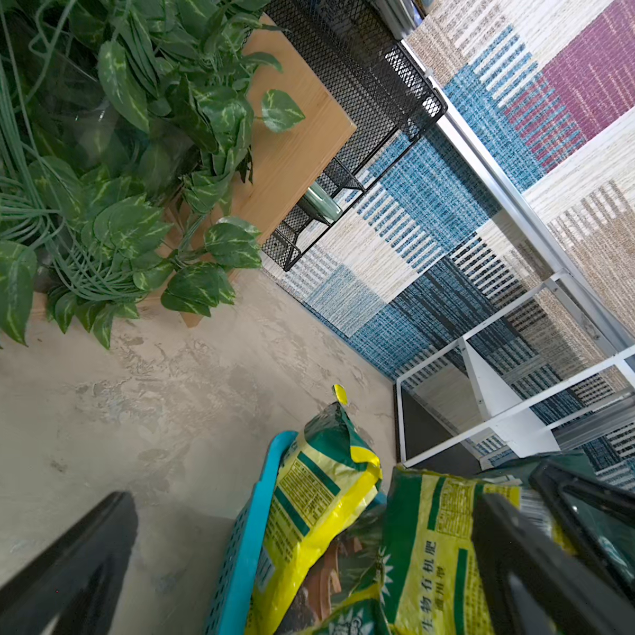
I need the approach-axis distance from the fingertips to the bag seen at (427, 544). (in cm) 4.8 cm
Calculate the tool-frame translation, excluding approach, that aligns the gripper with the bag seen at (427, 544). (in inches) 2.4 in to the right, 3.7 in down
